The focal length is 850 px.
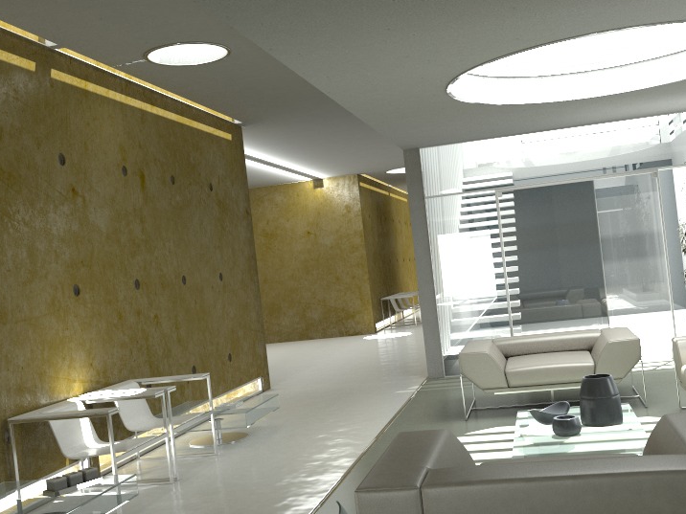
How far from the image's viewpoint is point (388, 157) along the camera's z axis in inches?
603

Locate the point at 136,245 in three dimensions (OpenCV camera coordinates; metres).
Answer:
(-1.82, -0.10, 7.54)

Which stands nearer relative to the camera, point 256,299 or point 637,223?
point 637,223

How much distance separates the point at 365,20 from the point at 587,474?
272 cm

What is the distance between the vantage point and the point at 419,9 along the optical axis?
448cm

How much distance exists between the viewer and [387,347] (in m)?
14.1

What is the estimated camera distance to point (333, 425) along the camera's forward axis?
7.60 meters

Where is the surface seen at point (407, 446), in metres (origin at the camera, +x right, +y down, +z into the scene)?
(0.28, 0.83, 3.71)

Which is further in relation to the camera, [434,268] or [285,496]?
[434,268]

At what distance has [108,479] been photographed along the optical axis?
16.6 ft

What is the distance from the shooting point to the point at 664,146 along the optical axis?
9.32 meters

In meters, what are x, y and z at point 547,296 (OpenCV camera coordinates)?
(2.32, 0.45, 9.59)

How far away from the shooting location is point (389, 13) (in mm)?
4508

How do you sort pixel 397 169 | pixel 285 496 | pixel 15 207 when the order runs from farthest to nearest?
pixel 397 169, pixel 15 207, pixel 285 496

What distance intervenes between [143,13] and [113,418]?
3.14 m

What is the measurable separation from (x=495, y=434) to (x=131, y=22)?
4.06 metres

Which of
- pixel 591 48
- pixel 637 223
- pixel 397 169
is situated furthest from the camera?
pixel 397 169

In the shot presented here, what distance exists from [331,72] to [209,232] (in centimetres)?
393

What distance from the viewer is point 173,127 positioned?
340 inches

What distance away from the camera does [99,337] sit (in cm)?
674

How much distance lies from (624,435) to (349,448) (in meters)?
2.25

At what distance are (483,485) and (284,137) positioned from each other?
9.29 m

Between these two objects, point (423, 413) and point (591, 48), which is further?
point (423, 413)
